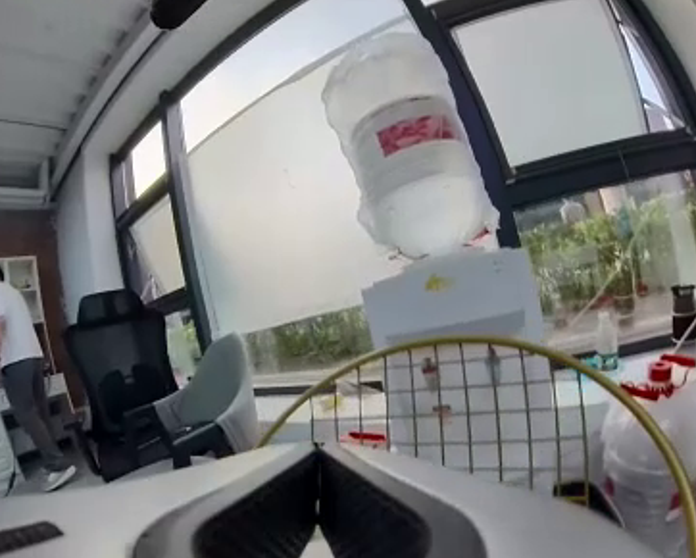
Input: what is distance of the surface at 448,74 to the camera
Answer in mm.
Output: I'd estimate 997 mm.
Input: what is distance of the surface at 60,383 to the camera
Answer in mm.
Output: I'd estimate 1626 mm.
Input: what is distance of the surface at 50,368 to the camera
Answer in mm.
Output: I'd estimate 1825 mm.
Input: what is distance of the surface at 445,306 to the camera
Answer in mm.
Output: I'd estimate 462 mm.
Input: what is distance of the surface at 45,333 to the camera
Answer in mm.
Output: I'd estimate 1860 mm.
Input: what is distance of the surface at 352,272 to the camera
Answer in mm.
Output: I'd estimate 1311 mm.
